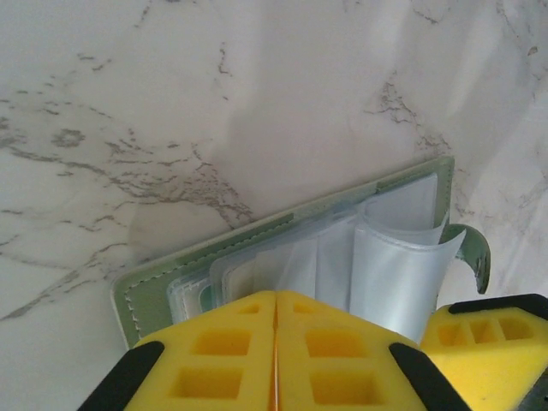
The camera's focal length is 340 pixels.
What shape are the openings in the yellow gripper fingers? They are roughly rectangular, some with rounded corners.
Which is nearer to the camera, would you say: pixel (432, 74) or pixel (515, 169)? Pretty sure it's pixel (432, 74).
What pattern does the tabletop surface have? Grey marble-like veins
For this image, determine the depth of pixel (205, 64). Pixel (205, 64) sits about 8.5 centimeters away.
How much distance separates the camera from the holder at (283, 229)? Roughly 11.2 centimeters.
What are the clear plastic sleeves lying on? The clear plastic sleeves are lying on the open green cover.
